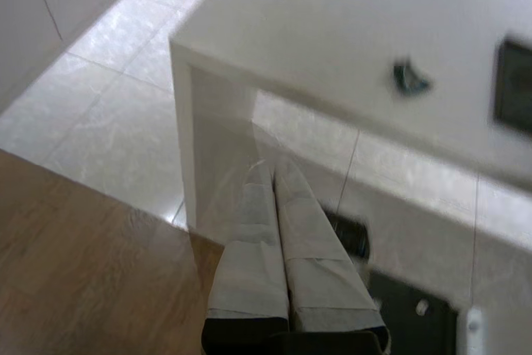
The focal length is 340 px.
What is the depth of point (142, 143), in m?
1.556
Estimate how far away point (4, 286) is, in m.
1.220
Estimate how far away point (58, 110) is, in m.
1.594
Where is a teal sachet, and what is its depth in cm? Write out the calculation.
Location: (409, 80)
Endpoints: (394, 62), (420, 93)
Apparent size = sqrt((420 - 394)**2 + (93 - 62)**2) = 40 px
Real size ~ 7.5 cm
Depth = focal length * real size / apparent size = 340 * 7.5 / 40 = 63.8 cm
